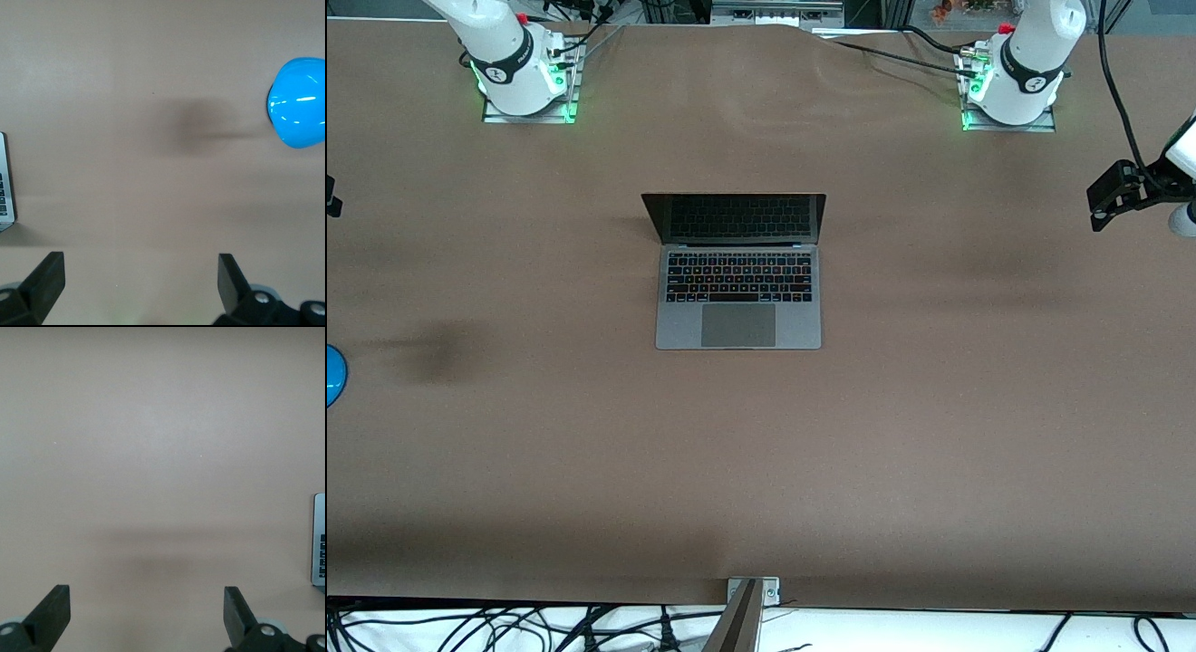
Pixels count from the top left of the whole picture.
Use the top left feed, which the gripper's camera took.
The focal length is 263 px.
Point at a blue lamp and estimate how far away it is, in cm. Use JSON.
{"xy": [311, 101], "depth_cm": 30.5}
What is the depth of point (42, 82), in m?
0.549
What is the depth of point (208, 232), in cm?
61.2
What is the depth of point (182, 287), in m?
0.642
